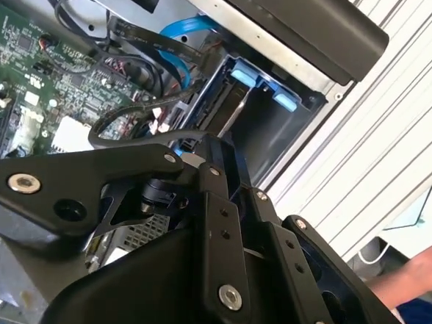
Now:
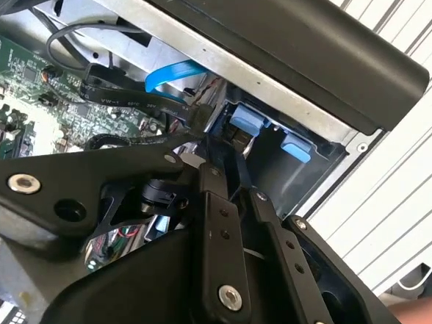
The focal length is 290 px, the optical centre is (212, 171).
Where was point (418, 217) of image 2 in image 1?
[378, 189]
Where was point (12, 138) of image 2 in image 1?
[3, 105]
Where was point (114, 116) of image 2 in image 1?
[108, 86]
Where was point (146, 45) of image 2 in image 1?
[151, 12]
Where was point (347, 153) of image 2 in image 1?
[327, 101]
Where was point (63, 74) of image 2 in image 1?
[59, 44]
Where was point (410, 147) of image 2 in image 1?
[372, 125]
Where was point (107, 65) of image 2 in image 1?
[104, 36]
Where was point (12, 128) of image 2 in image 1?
[2, 96]
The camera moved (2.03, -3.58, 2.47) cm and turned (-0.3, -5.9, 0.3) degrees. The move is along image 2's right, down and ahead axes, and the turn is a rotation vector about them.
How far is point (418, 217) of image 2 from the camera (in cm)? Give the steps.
In image 1: (378, 189)
Lens distortion: small
Without the rotation = (378, 189) rotated by (0.3, 5.9, -0.3) degrees = (420, 188)
Shift in y = 188 - 217 = -29 px
Pixels from centre = 188 - 171 = 17 px
Depth = (focal length · move down - pixels from centre · move ahead) / shift = (290 · (-3.58) - 17 · 2.47) / (-29) = (-1038.2 - 41.99) / (-29) = -1080.19 / (-29) = 37.2 cm
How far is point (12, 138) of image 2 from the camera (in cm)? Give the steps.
In image 1: (3, 105)
Lens distortion: small
Without the rotation = (3, 105) rotated by (0.3, 5.9, -0.3) degrees = (45, 109)
Shift in x = 45 - 12 = 33 px
Pixels from centre = 45 - 212 = -167 px
Depth = (focal length · move right - pixels from centre · move ahead) / shift = (290 · 2.03 - (-167) · 2.47) / 33 = (588.7 - (-412.49)) / 33 = 1001.19 / 33 = 30.3 cm
